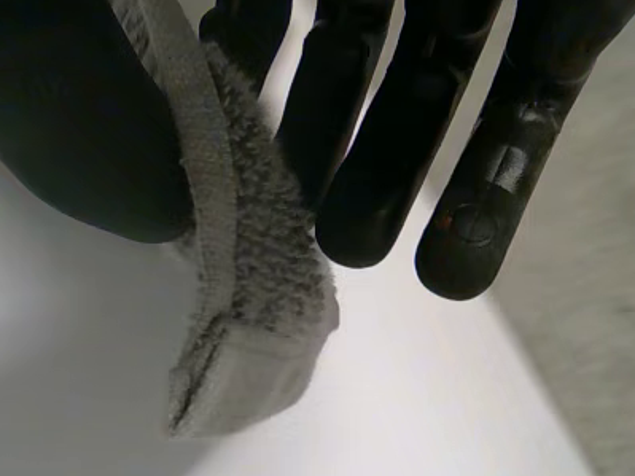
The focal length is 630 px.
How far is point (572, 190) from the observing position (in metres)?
0.615

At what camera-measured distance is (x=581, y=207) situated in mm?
614

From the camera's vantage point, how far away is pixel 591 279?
2.023 feet

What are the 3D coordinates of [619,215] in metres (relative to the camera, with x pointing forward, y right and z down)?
(0.598, 0.275, -0.019)

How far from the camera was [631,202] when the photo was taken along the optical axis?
59.3 centimetres

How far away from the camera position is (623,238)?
0.599m

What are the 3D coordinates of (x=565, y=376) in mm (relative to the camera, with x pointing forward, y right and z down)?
(639, 247, 139)

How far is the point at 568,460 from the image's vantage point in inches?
23.60

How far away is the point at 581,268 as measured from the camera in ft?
2.032

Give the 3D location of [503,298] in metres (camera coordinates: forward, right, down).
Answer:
(0.661, 0.190, 0.063)

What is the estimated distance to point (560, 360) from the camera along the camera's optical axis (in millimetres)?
638

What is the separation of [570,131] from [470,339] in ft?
0.707

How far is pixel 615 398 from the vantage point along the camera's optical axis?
2.027ft
